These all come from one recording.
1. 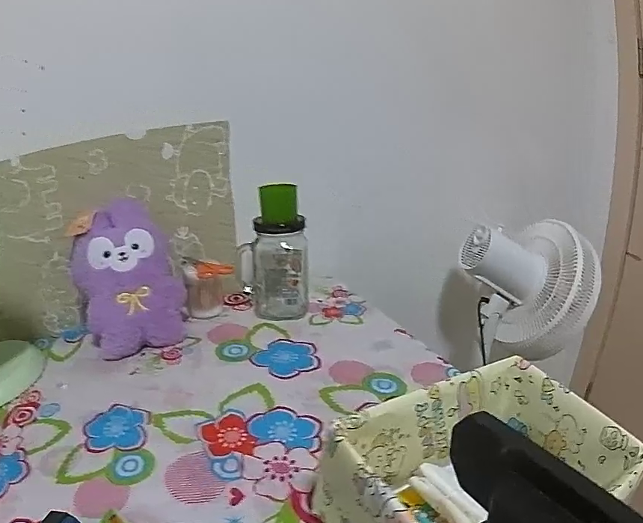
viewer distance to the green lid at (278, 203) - 0.606 m
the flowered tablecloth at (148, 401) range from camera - 0.459 m
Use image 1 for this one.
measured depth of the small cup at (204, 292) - 0.643 m
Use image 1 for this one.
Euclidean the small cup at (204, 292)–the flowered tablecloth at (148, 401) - 0.213 m
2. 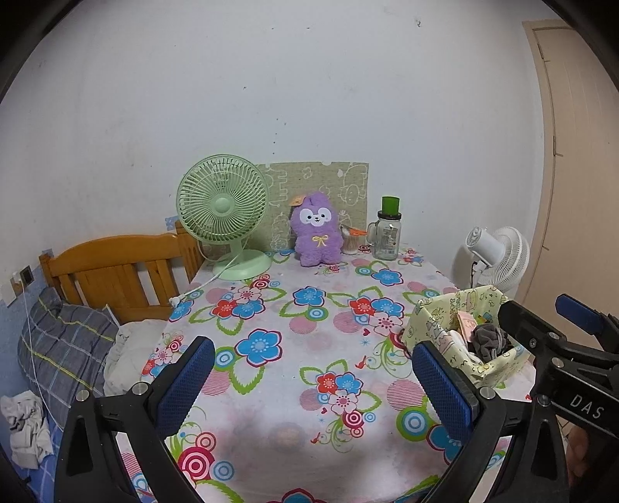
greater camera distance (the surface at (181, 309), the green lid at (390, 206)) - The green lid at (390, 206)
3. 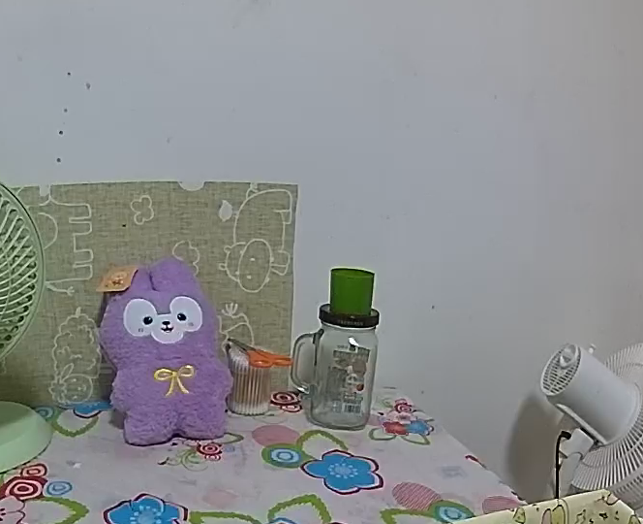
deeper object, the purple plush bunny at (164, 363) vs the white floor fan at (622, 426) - The white floor fan
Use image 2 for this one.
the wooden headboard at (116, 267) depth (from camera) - 0.672 m
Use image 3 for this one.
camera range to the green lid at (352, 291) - 0.686 m
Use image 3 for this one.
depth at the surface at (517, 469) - 1.026 m
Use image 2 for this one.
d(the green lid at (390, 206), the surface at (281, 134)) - 0.383 m
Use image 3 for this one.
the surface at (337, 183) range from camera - 0.808 m
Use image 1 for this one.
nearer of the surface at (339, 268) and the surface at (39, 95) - The surface at (39, 95)
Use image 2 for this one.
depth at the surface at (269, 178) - 0.681 m
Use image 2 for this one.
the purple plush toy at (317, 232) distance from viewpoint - 0.650 m
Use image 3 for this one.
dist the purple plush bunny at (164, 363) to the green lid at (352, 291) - 0.227 m
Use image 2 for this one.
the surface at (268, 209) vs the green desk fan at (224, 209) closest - The green desk fan at (224, 209)
